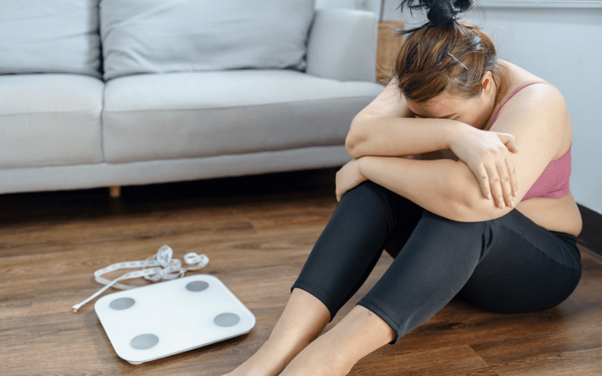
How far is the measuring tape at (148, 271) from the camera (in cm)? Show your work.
Edges: (71, 309), (208, 262)
Real span ≈ 40.0 cm
Span in the image = √((208 − 71)² + (309 − 262)²) = 145 px
Focal length ≈ 500 px
Distance = focal length × real span ÷ span in the image = 500 × 40.0 ÷ 145 = 137.9 cm
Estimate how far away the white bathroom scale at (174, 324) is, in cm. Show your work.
Edges: (105, 334), (239, 299)
Real span ≈ 31.2 cm
Span in the image = √((239 − 105)² + (334 − 299)²) = 138 px
Distance = focal length × real span ÷ span in the image = 500 × 31.2 ÷ 138 = 113.0 cm
